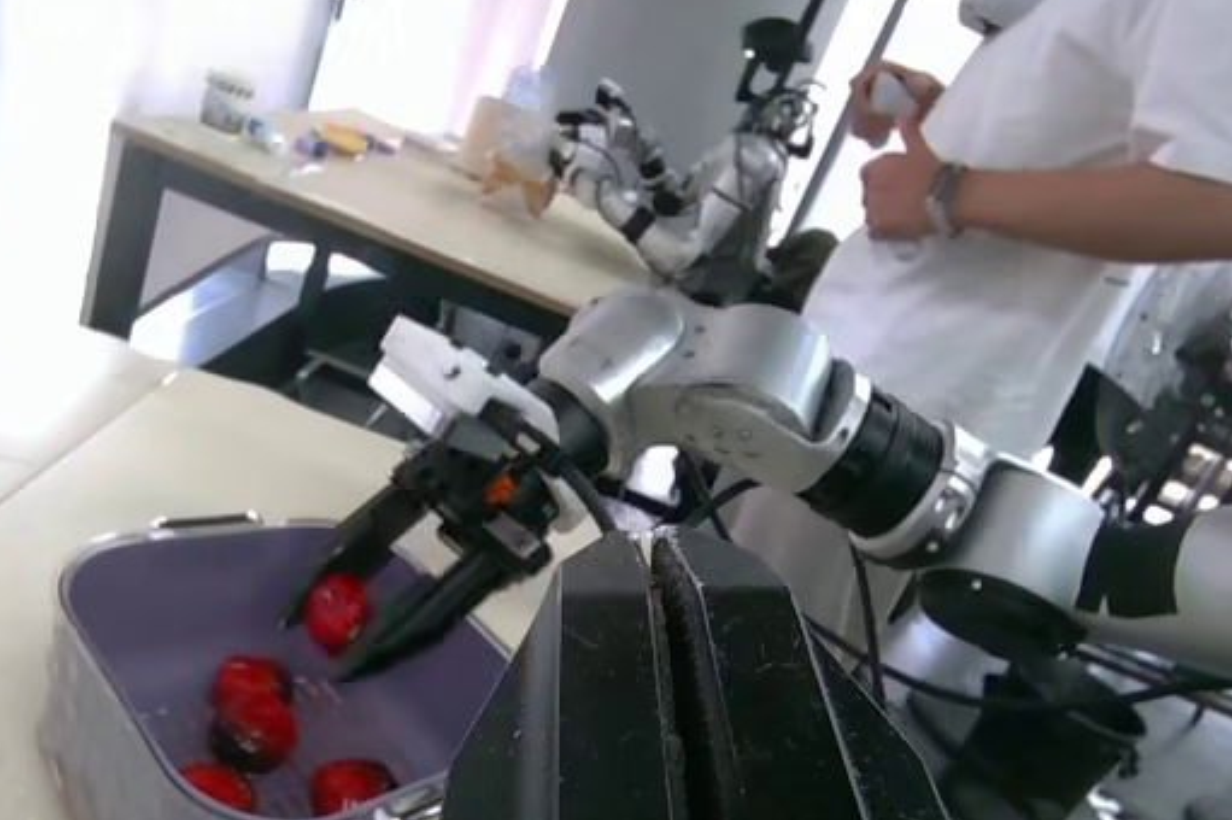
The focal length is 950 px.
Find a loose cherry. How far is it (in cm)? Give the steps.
Location: (336, 613)
Edge pixels: (313, 639), (358, 580)
Apparent size = √((358 − 313)² + (639 − 580)²) = 74 px
Real size ≈ 2.9 cm
Depth = focal length × real size / apparent size = 950 × 2.9 / 74 = 37.2 cm
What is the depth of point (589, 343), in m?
0.377
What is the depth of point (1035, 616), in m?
0.378
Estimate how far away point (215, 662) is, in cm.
38.6
